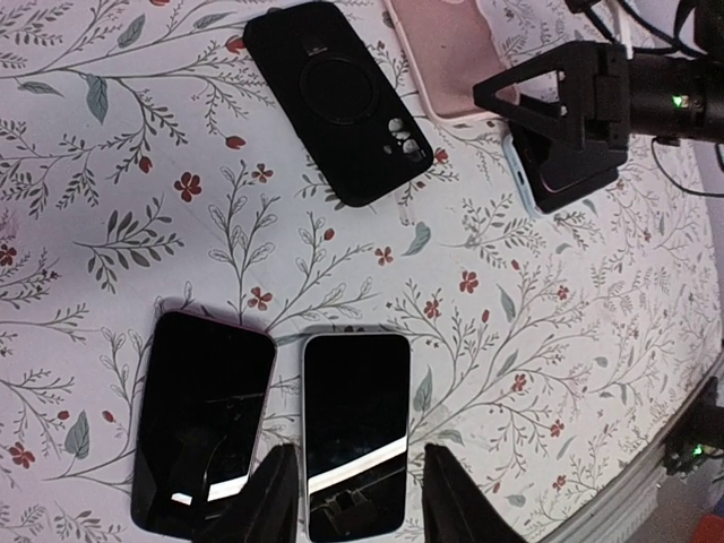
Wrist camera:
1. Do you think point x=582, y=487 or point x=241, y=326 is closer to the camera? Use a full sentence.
Depth-wise, of point x=582, y=487 and point x=241, y=326, the nearer is point x=241, y=326.
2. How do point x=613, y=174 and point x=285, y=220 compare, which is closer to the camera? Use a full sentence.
Of point x=285, y=220 and point x=613, y=174, the one nearer the lens is point x=285, y=220.
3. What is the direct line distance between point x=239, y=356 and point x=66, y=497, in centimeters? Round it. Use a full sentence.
Between point x=239, y=356 and point x=66, y=497, the distance is 16 cm.
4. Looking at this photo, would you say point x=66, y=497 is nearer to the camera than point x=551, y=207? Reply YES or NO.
YES
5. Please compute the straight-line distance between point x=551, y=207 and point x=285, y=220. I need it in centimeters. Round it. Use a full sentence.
The estimated distance from point x=285, y=220 to point x=551, y=207 is 21 cm.
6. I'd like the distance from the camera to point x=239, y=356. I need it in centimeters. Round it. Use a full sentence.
Point x=239, y=356 lies at roughly 20 cm from the camera.
